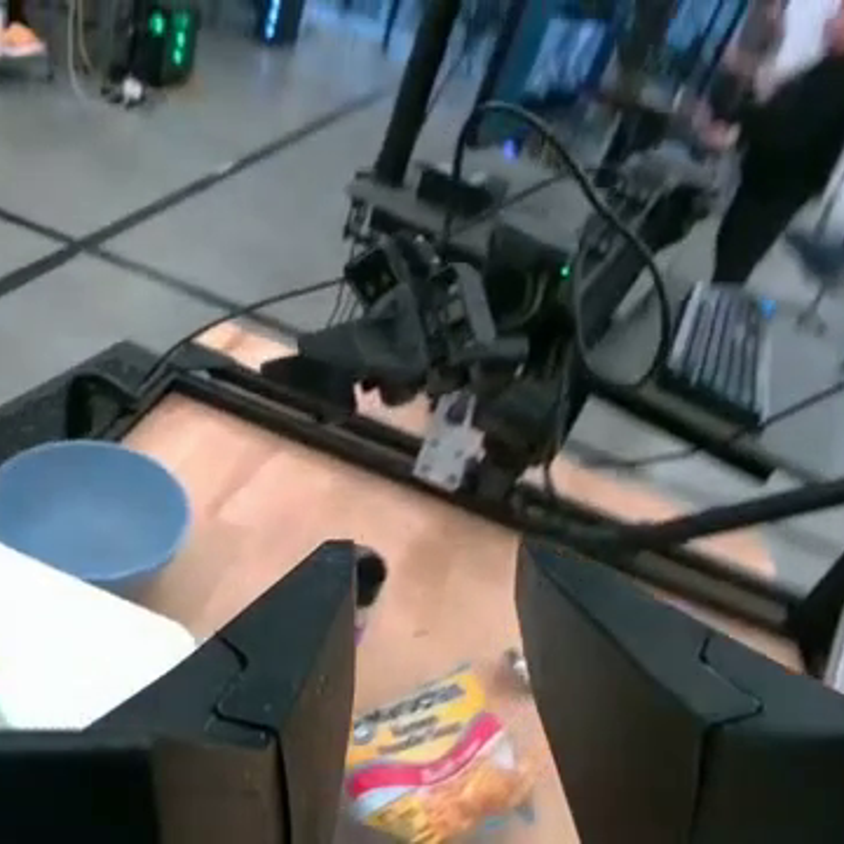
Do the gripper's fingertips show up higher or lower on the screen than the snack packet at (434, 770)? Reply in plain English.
In the frame, the gripper's fingertips appear higher than the snack packet at (434, 770).

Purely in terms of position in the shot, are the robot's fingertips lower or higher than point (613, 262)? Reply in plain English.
In the shot, the robot's fingertips appear lower than point (613, 262).

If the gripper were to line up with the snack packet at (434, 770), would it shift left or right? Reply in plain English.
Relative to my fingers, the snack packet at (434, 770) is on my right.

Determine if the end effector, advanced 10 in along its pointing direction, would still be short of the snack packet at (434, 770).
yes

